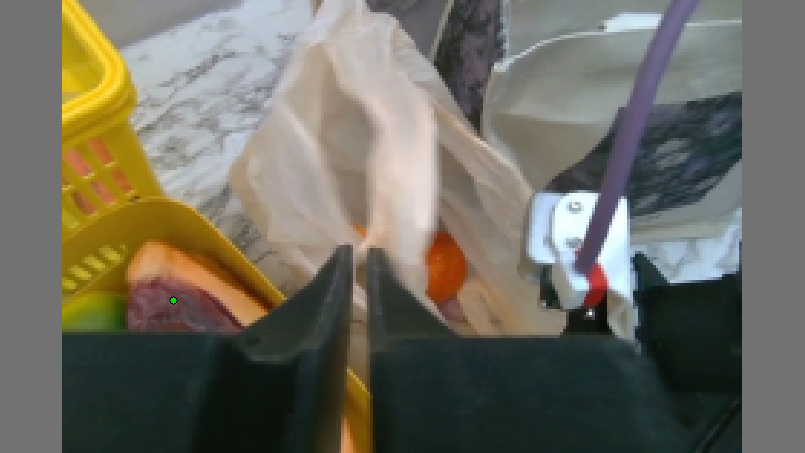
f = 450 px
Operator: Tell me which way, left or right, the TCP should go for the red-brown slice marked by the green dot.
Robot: left
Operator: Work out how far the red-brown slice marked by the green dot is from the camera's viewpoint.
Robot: 34.7cm
